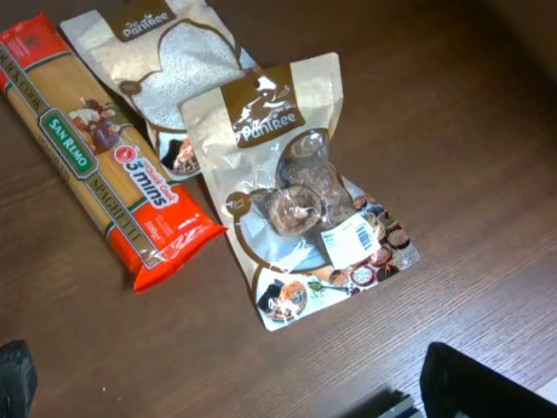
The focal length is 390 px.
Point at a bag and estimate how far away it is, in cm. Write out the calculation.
Pixel: (320, 241)
Edge pixels: (254, 77), (344, 299)
Size in pixels = √((344 − 254)² + (299 − 77)²) = 240 px
Physical size ≈ 22.4 cm
Distance from the camera = focal length × physical size / size in pixels = 390 × 22.4 / 240 = 36.4 cm
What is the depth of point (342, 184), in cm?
36.2
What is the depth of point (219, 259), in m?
0.374
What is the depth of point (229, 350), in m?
0.352
